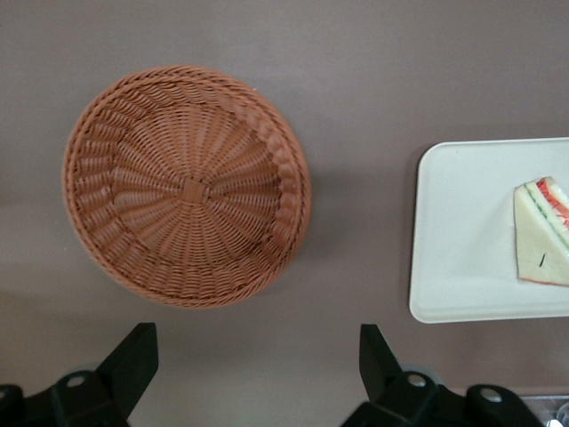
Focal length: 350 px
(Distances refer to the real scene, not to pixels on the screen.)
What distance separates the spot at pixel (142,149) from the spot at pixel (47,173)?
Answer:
13.7 cm
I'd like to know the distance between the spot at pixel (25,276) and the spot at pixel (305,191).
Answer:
42.2 cm
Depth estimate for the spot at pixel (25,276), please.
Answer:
49.1 cm
